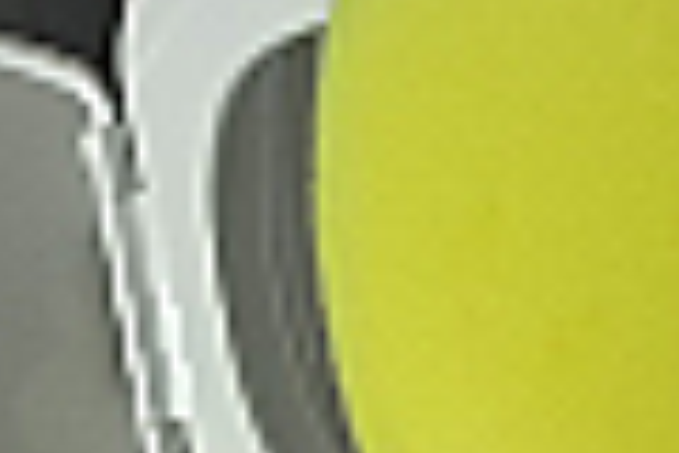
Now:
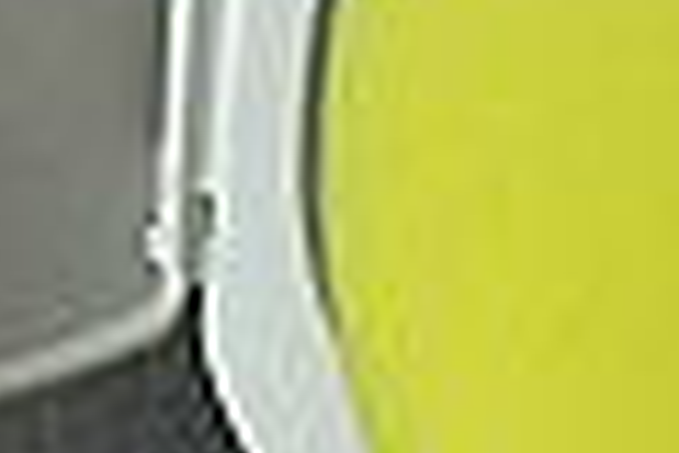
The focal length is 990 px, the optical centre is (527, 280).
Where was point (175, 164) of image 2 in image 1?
[145, 400]
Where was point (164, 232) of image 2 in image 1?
out of view
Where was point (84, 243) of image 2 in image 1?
out of view
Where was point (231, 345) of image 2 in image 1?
out of view
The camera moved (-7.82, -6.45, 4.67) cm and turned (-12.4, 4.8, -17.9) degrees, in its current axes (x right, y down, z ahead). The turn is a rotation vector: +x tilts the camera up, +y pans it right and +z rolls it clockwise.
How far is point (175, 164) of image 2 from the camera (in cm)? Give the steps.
In image 1: (145, 400)
Lens distortion: small
Corrected for the turn = (145, 400) rotated by (12.4, -4.8, 17.9) degrees = (57, 46)
Parallax in x = 57 - 175 = -118 px
Pixels from centre = 57 - 527 = -470 px
Depth = (focal length * move right - pixels from centre * move ahead) / parallax = (990 * (-7.82) - (-470) * 4.67) / (-118) = (-7741.8 - (-2194.9)) / (-118) = -5546.9 / (-118) = 47.0 cm
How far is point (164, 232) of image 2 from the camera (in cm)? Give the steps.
In image 1: out of view, so can't triangulate
Estimated depth ~ 48.3 cm
